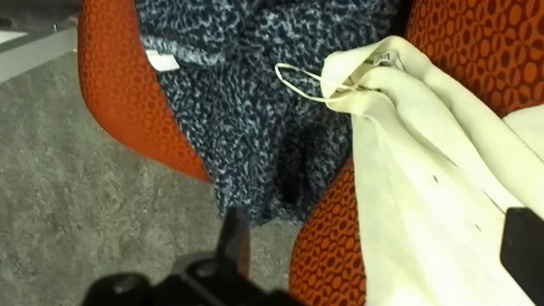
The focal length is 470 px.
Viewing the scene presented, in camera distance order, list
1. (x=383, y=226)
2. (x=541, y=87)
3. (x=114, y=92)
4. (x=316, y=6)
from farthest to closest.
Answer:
(x=114, y=92), (x=316, y=6), (x=383, y=226), (x=541, y=87)

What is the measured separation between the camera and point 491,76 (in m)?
0.335

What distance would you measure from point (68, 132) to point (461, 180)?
1.283m

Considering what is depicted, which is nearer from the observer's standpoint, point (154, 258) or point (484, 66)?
point (484, 66)

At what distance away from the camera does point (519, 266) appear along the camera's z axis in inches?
5.70

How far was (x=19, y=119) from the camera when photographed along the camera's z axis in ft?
4.508

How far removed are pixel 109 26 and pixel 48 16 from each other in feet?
2.172

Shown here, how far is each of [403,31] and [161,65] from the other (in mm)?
311

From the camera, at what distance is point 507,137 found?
0.971 feet

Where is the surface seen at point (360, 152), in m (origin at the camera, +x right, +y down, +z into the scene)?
(0.087, -0.001, 0.462)

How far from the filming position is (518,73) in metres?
0.303

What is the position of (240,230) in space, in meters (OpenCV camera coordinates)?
(-0.009, 0.023, 0.137)

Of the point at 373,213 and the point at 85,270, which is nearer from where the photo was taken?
the point at 373,213

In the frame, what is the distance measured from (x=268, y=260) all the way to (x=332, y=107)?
1021 millimetres

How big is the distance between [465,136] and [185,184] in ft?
3.851

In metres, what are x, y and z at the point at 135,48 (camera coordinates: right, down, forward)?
(-0.206, -0.158, 0.717)

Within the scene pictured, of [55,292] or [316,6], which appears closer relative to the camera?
[316,6]

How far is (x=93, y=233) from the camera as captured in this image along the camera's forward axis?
152.8 centimetres

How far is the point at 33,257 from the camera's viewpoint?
62.83 inches

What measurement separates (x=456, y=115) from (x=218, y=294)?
0.993 feet

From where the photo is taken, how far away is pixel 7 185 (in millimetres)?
1482

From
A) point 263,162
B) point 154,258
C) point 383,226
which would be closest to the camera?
point 383,226

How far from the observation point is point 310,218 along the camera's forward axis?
0.586m
